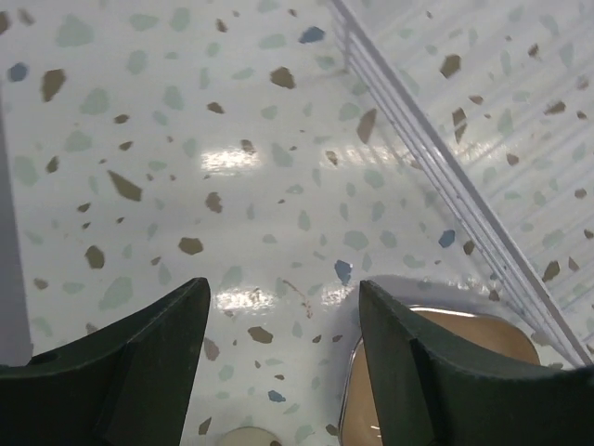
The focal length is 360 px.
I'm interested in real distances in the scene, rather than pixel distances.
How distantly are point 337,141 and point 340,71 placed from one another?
0.175ft

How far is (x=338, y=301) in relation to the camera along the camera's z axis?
29.6 cm

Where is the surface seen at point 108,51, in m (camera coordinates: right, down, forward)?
(-0.145, -0.130, 0.267)

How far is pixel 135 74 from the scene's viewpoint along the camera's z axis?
0.885 ft

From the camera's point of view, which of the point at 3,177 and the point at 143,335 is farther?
the point at 3,177

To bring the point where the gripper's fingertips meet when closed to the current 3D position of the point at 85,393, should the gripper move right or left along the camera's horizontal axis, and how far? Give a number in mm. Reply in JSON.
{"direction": "left", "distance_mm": 30}

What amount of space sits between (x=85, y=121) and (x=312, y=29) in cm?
18.5

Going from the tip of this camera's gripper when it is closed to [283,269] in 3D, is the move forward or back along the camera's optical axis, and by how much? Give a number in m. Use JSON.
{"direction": "forward", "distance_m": 0.143}

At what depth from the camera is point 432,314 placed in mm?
273

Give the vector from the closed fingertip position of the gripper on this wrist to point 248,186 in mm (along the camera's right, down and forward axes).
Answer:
(-34, -55, 135)

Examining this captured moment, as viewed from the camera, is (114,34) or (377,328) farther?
(114,34)

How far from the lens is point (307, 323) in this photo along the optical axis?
297mm

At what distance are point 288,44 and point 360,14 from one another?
0.195 ft

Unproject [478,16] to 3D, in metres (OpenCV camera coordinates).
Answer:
(0.135, -0.161, 0.276)

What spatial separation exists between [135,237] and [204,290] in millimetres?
171

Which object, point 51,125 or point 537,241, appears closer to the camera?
point 51,125

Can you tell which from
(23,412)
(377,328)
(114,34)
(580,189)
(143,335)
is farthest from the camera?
(580,189)

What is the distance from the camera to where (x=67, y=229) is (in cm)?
28.0

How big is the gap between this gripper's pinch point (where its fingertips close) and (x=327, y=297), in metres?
0.154

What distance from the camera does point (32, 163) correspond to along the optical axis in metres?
0.274

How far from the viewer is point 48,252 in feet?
0.925

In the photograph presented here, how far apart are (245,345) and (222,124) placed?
0.178 metres

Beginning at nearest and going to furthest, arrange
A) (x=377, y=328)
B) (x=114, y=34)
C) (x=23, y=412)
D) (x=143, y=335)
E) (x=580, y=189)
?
1. (x=23, y=412)
2. (x=143, y=335)
3. (x=377, y=328)
4. (x=114, y=34)
5. (x=580, y=189)

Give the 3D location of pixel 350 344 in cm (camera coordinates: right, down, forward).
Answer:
(4.0, 9.8, 30.1)

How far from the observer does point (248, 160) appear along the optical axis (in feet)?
0.921

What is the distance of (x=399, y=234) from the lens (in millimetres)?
292

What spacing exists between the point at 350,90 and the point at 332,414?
0.267 m
